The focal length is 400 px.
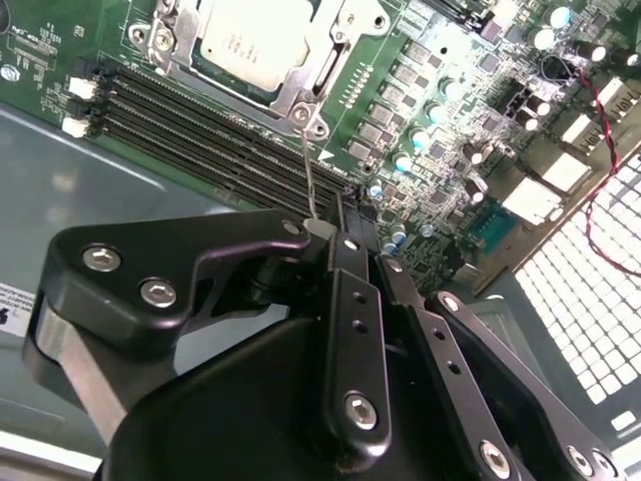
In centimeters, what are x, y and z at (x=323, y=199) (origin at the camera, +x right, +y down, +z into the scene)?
(0.2, -2.1, 22.1)

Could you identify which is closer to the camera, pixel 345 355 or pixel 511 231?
pixel 345 355

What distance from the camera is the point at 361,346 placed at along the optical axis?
7.8 centimetres

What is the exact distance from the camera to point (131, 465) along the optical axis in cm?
5.0

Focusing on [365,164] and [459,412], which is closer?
[459,412]

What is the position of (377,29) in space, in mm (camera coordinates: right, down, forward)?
(26, -93, 175)

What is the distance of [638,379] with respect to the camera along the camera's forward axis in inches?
5.05

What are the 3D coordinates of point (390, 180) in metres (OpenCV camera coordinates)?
(0.038, -0.031, 0.215)

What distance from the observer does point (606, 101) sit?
0.573ft

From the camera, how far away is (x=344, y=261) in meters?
0.110

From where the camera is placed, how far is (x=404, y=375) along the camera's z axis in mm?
86

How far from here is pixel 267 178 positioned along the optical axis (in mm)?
216

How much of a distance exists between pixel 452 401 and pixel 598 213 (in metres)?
0.141

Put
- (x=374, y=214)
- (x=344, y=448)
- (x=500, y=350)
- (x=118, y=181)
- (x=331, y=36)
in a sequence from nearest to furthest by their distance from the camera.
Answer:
(x=344, y=448) → (x=500, y=350) → (x=374, y=214) → (x=331, y=36) → (x=118, y=181)

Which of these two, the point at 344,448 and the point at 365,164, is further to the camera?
the point at 365,164

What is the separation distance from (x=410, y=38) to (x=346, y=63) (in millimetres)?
31

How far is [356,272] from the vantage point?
108mm

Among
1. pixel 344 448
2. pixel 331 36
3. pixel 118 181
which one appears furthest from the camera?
pixel 118 181

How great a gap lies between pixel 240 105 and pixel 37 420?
15.1cm

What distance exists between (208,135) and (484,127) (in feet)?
0.459

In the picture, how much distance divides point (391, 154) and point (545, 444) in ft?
0.505

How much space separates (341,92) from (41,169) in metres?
0.144

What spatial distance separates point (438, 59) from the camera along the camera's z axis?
7.12 inches
